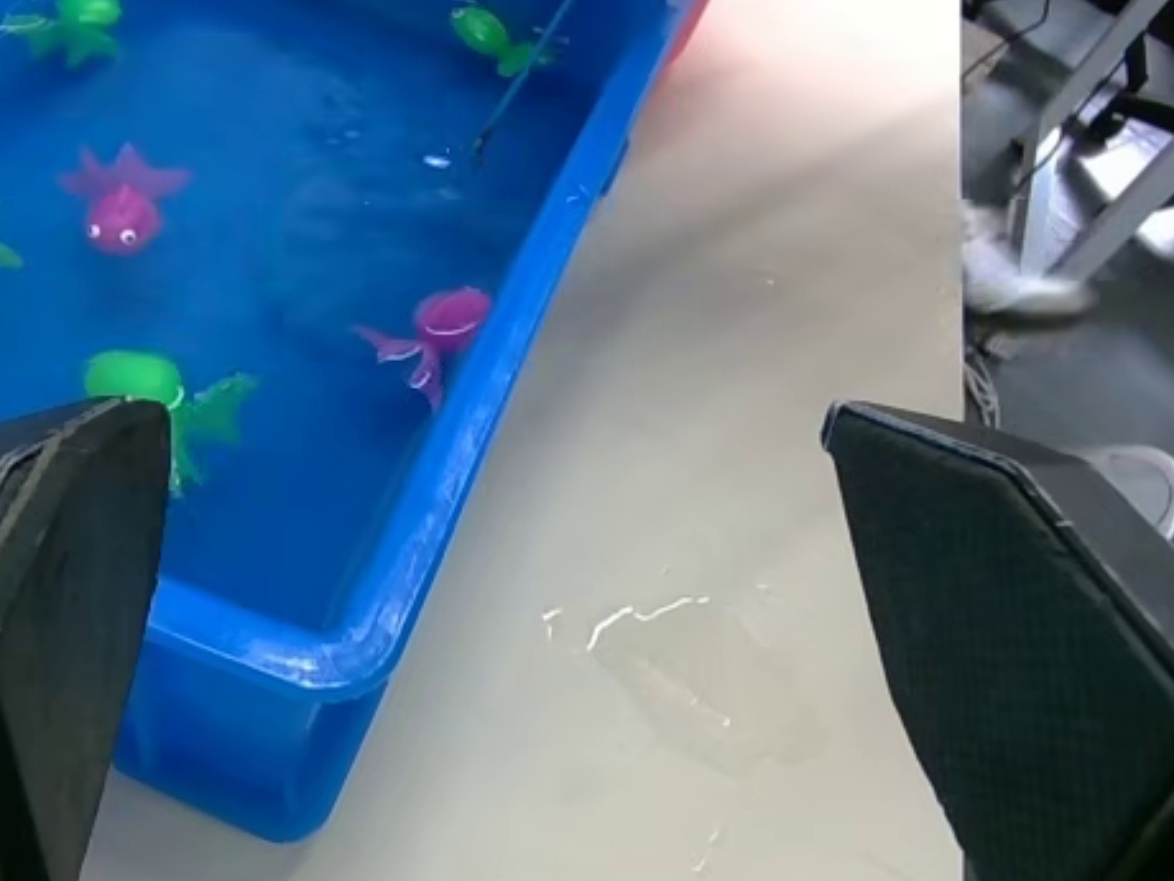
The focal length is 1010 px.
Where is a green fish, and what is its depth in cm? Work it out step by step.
Position in the image: (85, 14)
Endpoints: (29, 43), (121, 12)
Span in the image = sqrt((121 - 29)^2 + (43 - 12)^2) = 97 px
True span ≈ 3.0 cm
Distance = focal length * true span / span in the image = 1010 * 3.0 / 97 = 31.2 cm
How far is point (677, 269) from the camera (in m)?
0.329
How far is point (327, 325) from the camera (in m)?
0.257
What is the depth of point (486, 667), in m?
0.225
